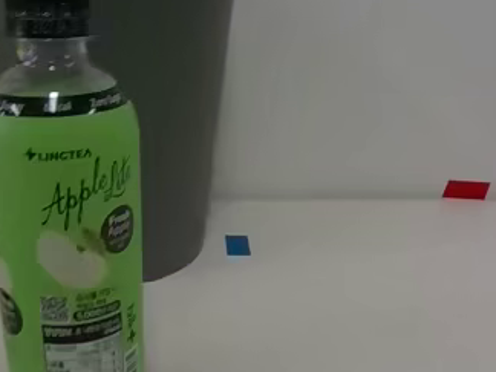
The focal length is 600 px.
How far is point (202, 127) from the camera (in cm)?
42.5
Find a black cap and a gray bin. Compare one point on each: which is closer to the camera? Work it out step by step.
Black cap: at (29, 3), depth ≈ 20.5 cm
Gray bin: at (163, 16), depth ≈ 35.3 cm
Compare the depths: 20.5 < 35.3
Closer to the camera: black cap
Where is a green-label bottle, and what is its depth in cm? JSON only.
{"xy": [57, 152], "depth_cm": 21.4}
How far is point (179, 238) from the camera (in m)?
0.452
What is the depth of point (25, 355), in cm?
25.9
